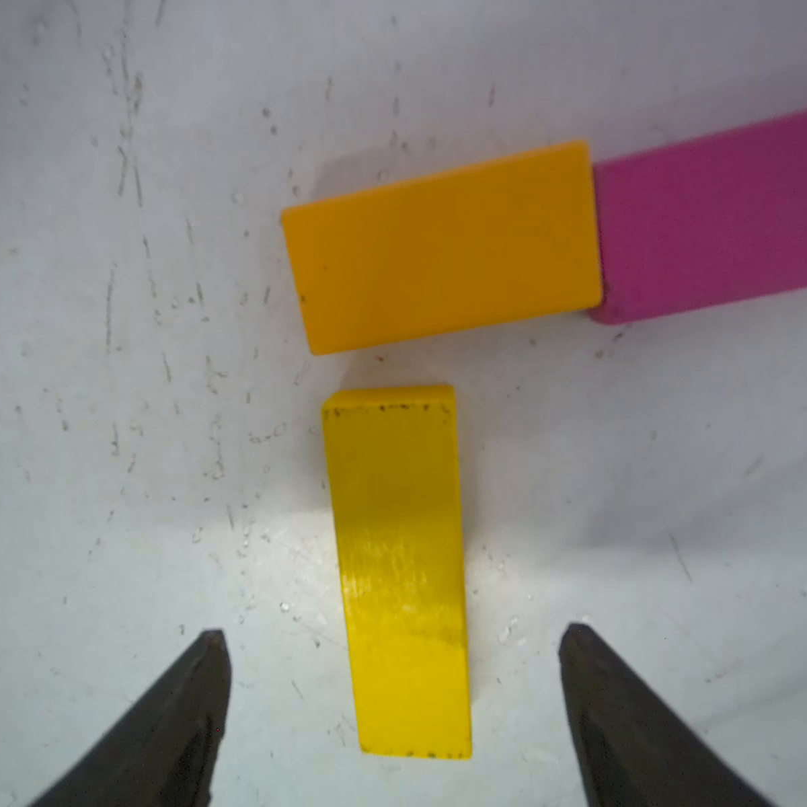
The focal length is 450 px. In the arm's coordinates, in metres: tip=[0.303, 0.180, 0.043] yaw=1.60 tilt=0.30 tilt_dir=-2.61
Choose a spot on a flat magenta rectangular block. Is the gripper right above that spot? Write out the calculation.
Flat magenta rectangular block: pixel (779, 199)
Where the gripper would land: (402, 607)
Gap right in the image ≈ 0.067 m
Gap up in the image ≈ 0.085 m
Image right, in the arm's axes = (cos(yaw), sin(yaw)) = (cos(1.60), sin(1.60)) = (-0.029, 1.000)
Image up, in the arm's axes = (-sin(yaw), cos(yaw)) = (-1.000, -0.029)
Move = gap right × image right + gap up × image up = 0.067 × (-0.029, 1.000) + 0.085 × (-1.000, -0.029) = (-0.087, 0.065) m
New position = tip + move = (0.303, 0.180) + (-0.087, 0.065) = (0.216, 0.245) m
Distance to move = √((-0.087)² + 0.065²) = 0.109 m
Lined up (within 0.02 m)? 0.109 ≥ 0.02, so no
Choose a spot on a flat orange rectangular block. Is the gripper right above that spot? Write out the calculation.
Flat orange rectangular block: pixel (442, 248)
Where the gripper would land: (402, 607)
Gap right in the image ≈ 0.007 m
Gap up in the image ≈ 0.078 m
Image right, in the arm's axes = (cos(yaw), sin(yaw)) = (cos(1.60), sin(1.60)) = (-0.029, 1.000)
Image up, in the arm's axes = (-sin(yaw), cos(yaw)) = (-1.000, -0.029)
Move = gap right × image right + gap up × image up = 0.007 × (-0.029, 1.000) + 0.078 × (-1.000, -0.029) = (-0.078, 0.005) m
New position = tip + move = (0.303, 0.180) + (-0.078, 0.005) = (0.225, 0.185) m
Distance to move = √((-0.078)² + 0.005²) = 0.078 m
Lined up (within 0.02 m)? 0.078 ≥ 0.02, so no
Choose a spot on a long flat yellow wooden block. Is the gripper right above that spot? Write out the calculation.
Long flat yellow wooden block: pixel (399, 571)
Where the gripper would land: (402, 607)
Gap right in the image ≈ -0.001 m
Gap up in the image ≈ 0.009 m
Image right, in the arm's axes = (cos(yaw), sin(yaw)) = (cos(1.60), sin(1.60)) = (-0.029, 1.000)
Image up, in the arm's axes = (-sin(yaw), cos(yaw)) = (-1.000, -0.029)
Move = gap right × image right + gap up × image up = -0.001 × (-0.029, 1.000) + 0.009 × (-1.000, -0.029) = (-0.009, -0.001) m
New position = tip + move = (0.303, 0.180) + (-0.009, -0.001) = (0.294, 0.179) m
Distance to move = √((-0.009)² + (-0.001)²) = 0.009 m
Lined up (within 0.02 m)? 0.009 < 0.02, so yes
